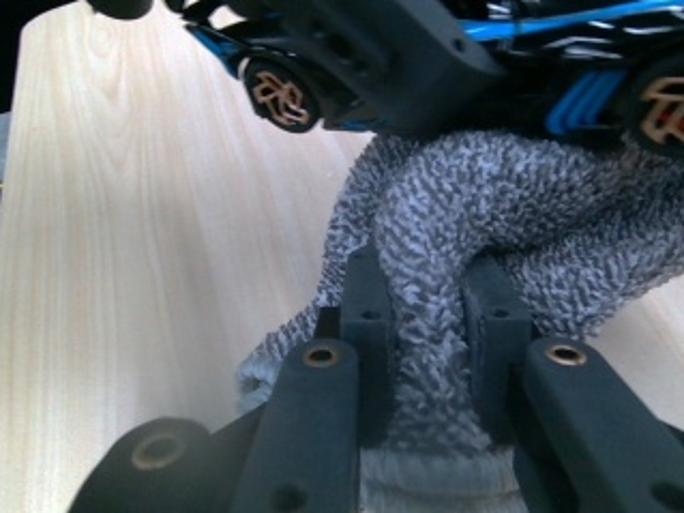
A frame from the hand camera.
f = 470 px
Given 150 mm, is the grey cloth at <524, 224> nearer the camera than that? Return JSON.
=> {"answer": true}
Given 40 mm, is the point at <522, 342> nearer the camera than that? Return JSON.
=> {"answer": false}
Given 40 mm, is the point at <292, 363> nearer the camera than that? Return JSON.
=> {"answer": false}
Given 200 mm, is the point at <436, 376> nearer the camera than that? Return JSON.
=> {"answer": true}
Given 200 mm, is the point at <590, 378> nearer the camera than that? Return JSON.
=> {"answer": true}
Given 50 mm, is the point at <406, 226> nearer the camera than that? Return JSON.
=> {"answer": false}
